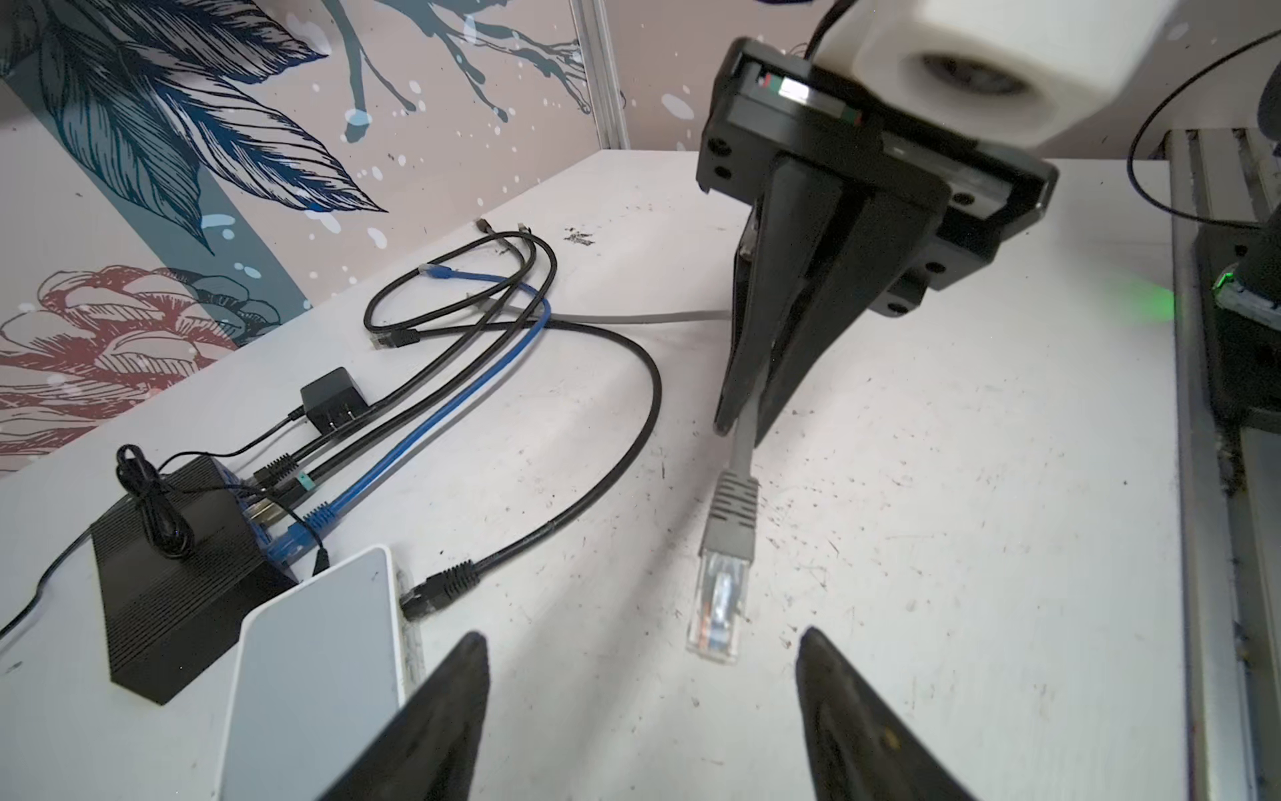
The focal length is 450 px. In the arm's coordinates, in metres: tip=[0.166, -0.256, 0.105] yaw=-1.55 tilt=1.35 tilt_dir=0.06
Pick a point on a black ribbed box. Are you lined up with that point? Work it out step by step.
Black ribbed box: pixel (175, 605)
Going straight down, the gripper lands at: (686, 781)
Error right in the picture ≈ -0.242 m
Error up in the picture ≈ 0.070 m
Picture right, in the arm's axes = (cos(yaw), sin(yaw)) = (cos(-1.55), sin(-1.55)) = (0.021, -1.000)
Picture up, in the arm's axes = (-sin(yaw), cos(yaw)) = (1.000, 0.021)
Move = error right × picture right + error up × picture up = -0.242 × (0.021, -1.000) + 0.070 × (1.000, 0.021) = (0.065, 0.243) m
Goal = tip + move = (0.166, -0.256) + (0.065, 0.243) = (0.231, -0.013) m
Length of the move = √(0.065² + 0.243²) = 0.252 m
Lined up (within 0.02 m)? 0.252 ≥ 0.02, so no
